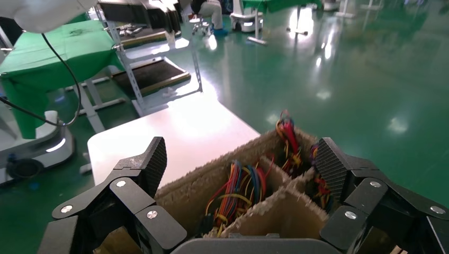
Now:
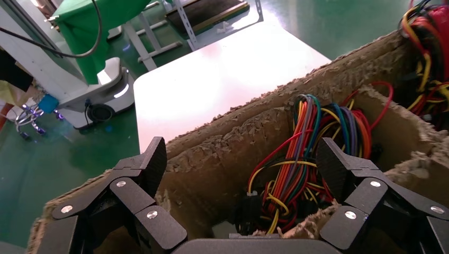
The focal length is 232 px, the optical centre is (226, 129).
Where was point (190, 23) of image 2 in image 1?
[139, 86]
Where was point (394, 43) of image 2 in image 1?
[274, 135]
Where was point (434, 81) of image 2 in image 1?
[291, 153]
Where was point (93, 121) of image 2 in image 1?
[14, 178]
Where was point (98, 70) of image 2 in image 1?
[37, 124]
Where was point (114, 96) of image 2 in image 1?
[46, 151]
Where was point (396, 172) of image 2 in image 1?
[273, 196]
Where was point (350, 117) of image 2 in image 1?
[255, 172]
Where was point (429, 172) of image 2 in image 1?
[285, 195]
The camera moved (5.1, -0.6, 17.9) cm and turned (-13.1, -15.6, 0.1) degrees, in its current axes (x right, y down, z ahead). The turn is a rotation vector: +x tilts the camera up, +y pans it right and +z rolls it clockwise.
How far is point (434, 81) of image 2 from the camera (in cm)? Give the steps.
Same point in image 1: (291, 153)
Lens distortion: small
With the camera's turn undone = (291, 153) rotated by (13.1, 15.6, -0.1) degrees = (367, 99)
Parallax in x = 367 - 434 = -67 px
Pixels from centre = 367 - 226 = 141 px
Depth = (focal length * move right - pixels from centre * move ahead) / parallax = (232 * 5.1 - 141 * 17.9) / (-67) = (1183.2 - 2523.9) / (-67) = -1340.7 / (-67) = 20.0 cm
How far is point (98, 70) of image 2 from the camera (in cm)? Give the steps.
Same point in image 1: (37, 124)
Lens distortion: small
With the camera's turn undone = (37, 124) rotated by (13.1, 15.6, -0.1) degrees = (121, 75)
Parallax in x = 121 - 98 = 23 px
Pixels from centre = 121 - 226 = -105 px
Depth = (focal length * move right - pixels from centre * move ahead) / parallax = (232 * 5.1 - (-105) * 17.9) / 23 = (1183.2 - (-1879.5)) / 23 = 3062.7 / 23 = 133.2 cm
